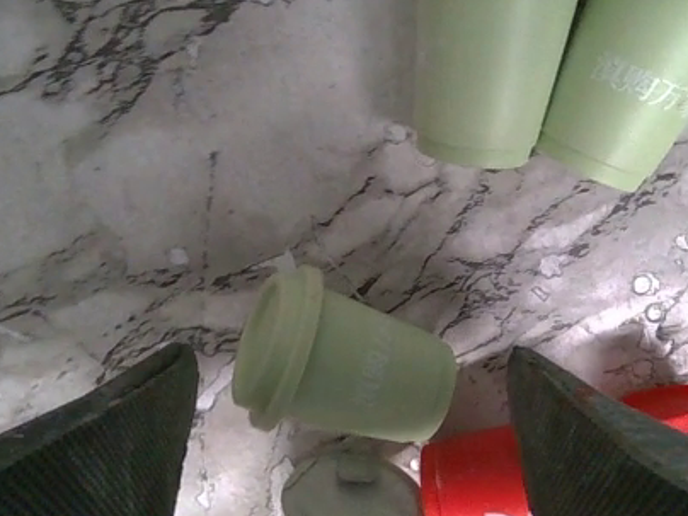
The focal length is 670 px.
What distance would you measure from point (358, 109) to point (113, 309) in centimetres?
7.6

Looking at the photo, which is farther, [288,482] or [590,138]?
[288,482]

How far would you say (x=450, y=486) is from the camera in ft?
0.482

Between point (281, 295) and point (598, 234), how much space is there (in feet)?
0.249

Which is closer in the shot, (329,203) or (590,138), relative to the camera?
(590,138)

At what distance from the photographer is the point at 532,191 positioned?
0.154 meters

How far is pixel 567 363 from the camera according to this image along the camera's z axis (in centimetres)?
16.3

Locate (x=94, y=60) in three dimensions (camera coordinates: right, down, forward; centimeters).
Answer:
(-5.5, -4.4, 15.0)

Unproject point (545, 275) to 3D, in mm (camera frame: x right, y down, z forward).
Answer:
(48, 4, 158)

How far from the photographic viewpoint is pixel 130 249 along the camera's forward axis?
16.0 centimetres

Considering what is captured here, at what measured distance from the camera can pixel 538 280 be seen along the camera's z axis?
0.520 ft

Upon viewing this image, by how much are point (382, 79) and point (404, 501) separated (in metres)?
0.097

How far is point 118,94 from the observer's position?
0.151 m

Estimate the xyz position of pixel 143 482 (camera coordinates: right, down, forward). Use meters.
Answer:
(-0.034, 0.038, 0.111)

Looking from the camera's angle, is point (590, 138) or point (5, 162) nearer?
point (590, 138)

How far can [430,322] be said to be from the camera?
0.162 meters

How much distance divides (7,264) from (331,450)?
92mm

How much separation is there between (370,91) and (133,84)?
0.053m

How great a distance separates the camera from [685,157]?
15.1 cm

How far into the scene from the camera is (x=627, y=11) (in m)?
0.119
